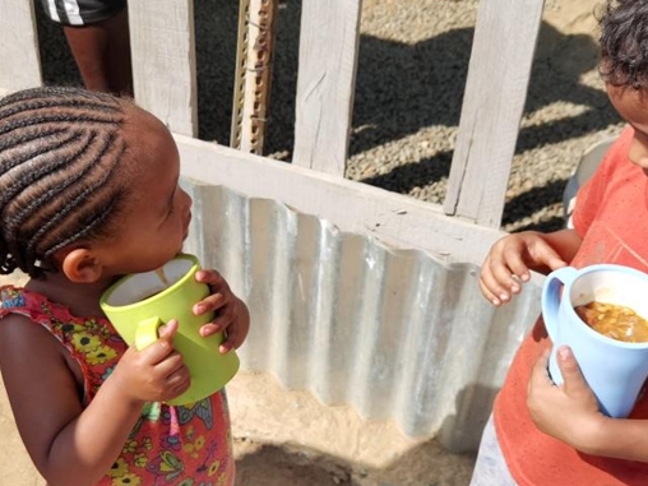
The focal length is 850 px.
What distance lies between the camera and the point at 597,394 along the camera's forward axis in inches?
54.9

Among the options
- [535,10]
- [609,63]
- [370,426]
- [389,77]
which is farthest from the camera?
[389,77]

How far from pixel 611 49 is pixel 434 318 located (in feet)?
4.47

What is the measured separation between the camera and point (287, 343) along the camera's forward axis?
2.90m

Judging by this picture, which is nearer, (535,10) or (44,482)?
(535,10)

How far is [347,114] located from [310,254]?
46 centimetres

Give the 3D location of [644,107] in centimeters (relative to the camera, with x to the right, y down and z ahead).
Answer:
(49, -20, 127)

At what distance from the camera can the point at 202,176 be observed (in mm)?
2758

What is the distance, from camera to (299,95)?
246cm

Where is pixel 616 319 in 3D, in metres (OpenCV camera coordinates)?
(0.48, 0.13, 1.38)

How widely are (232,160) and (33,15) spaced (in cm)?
76

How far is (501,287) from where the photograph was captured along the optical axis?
168 centimetres

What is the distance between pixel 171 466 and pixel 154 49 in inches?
51.9

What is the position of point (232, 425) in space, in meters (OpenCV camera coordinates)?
(-0.31, 0.63, 2.93)

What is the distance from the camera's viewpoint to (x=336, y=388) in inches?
116

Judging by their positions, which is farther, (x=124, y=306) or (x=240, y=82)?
(x=240, y=82)

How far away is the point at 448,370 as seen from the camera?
2.65 metres

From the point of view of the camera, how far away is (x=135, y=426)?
163 cm

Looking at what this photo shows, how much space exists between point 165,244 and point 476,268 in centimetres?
118

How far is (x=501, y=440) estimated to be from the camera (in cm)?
179

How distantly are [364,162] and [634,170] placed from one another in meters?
2.15

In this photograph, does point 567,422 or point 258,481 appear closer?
point 567,422

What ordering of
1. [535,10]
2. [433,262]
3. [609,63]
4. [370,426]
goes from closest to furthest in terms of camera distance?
[609,63] < [535,10] < [433,262] < [370,426]
